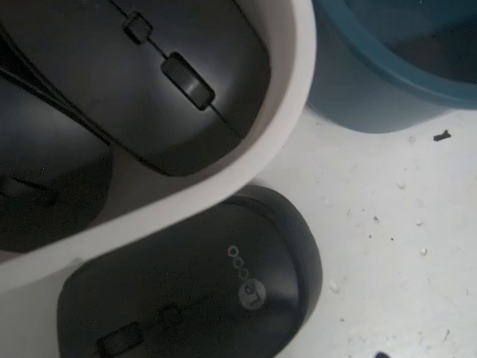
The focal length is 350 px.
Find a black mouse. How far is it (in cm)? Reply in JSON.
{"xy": [194, 301], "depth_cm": 11.2}
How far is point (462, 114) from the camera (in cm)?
17.0
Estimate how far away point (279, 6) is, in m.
0.101
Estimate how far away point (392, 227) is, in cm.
15.5
